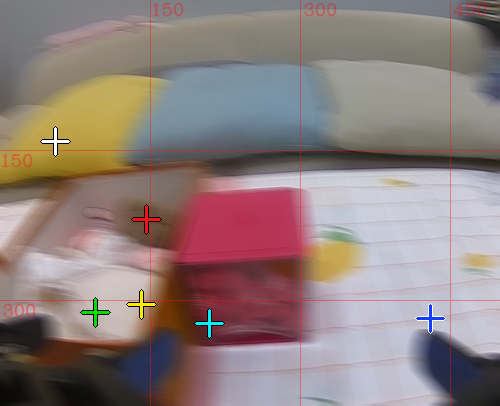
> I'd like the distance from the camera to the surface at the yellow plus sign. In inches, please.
14.2
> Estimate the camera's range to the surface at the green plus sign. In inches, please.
14.0
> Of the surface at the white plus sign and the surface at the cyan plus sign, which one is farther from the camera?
surface at the white plus sign
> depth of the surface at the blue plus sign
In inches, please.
14.5
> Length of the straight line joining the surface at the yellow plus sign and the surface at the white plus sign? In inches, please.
22.8
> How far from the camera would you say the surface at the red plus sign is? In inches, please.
16.5
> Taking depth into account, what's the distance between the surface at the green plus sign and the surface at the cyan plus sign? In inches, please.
4.9
